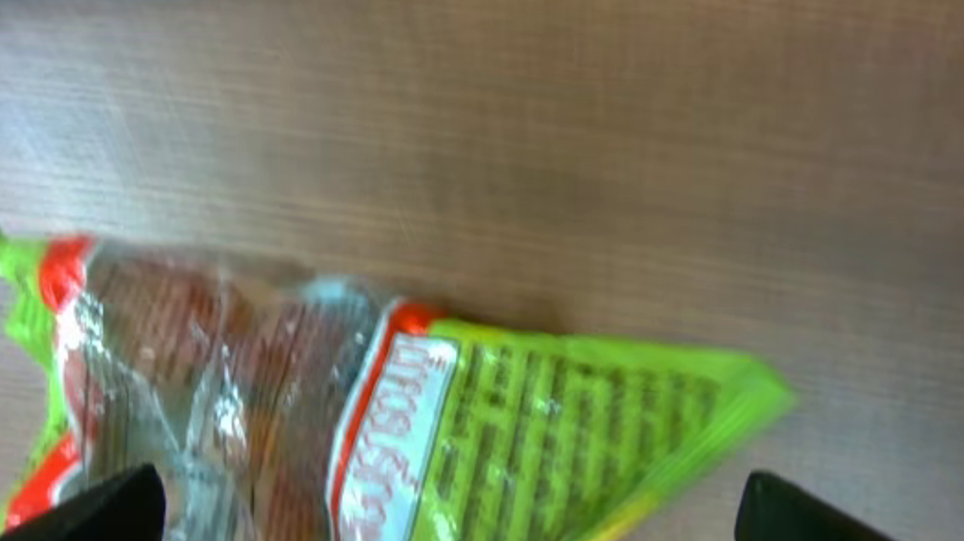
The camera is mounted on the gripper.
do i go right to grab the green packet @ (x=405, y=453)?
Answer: No
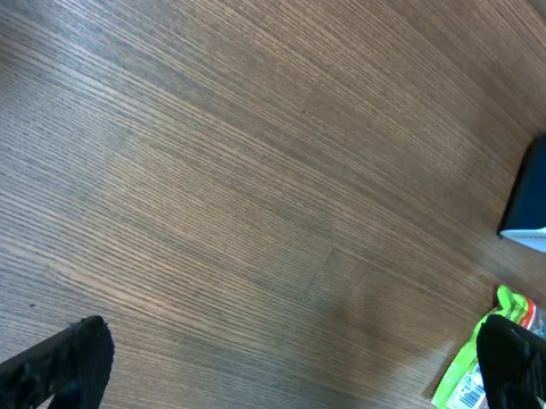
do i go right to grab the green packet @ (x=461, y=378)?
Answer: Yes
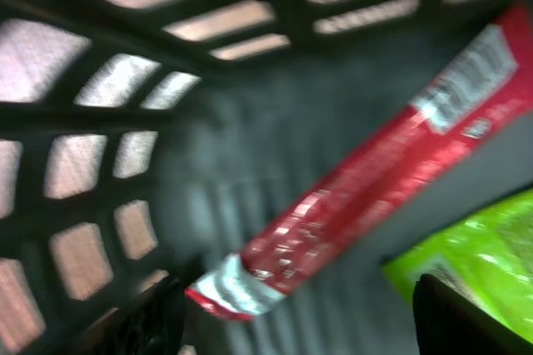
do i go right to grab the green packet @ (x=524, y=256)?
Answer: Yes
